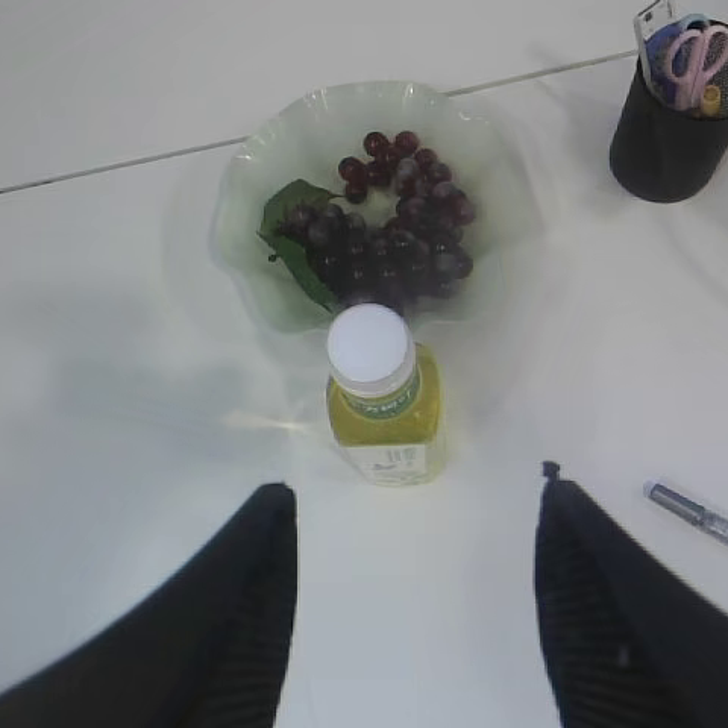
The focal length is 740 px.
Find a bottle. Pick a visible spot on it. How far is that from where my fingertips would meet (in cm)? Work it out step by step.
Where the fingertips would meet: pixel (416, 537), depth ~ 12.0 cm
Bottle: pixel (385, 405), depth ~ 35.9 cm
Forward = object depth - fingertip depth = 35.9 - 12.0 = 23.9 cm
Right of the fingertips ~ -1.0 cm
Down from the fingertips ~ 0.0 cm
Straight-line distance = sqrt(forward**2 + right**2 + down**2) = sqrt(23.9**2 + (-1.0)**2 + 0.0**2) = 23.9 cm
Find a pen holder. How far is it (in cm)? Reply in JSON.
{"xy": [668, 150], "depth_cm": 52.0}
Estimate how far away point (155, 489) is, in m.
0.525
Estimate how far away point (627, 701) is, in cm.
7.8
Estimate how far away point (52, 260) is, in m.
0.601
